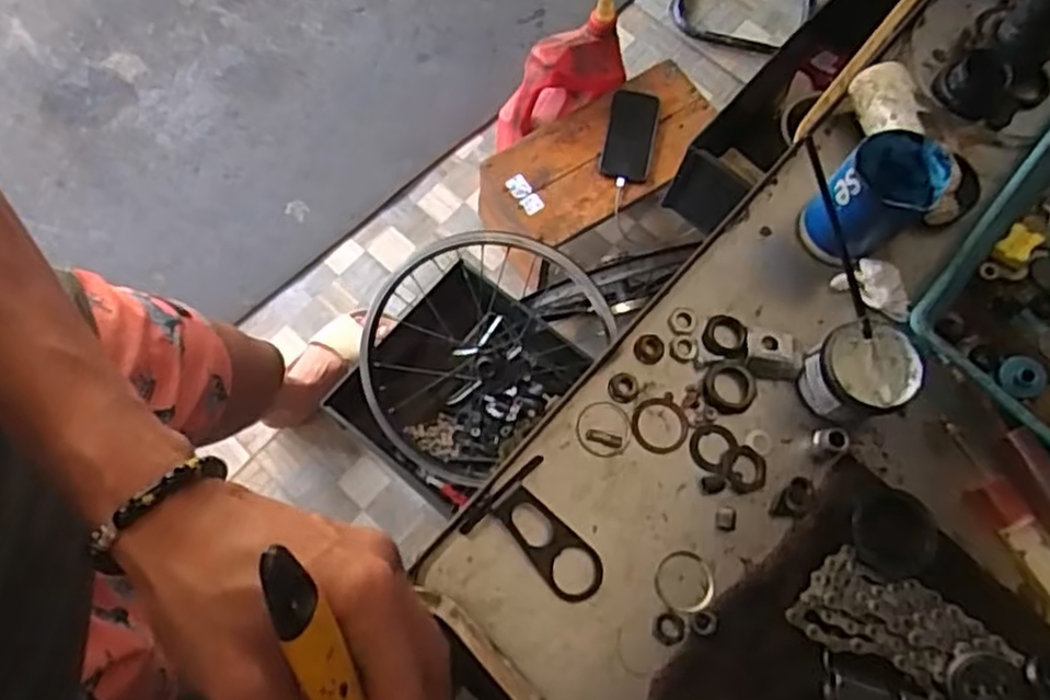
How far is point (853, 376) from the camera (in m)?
0.449
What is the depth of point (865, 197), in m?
0.465
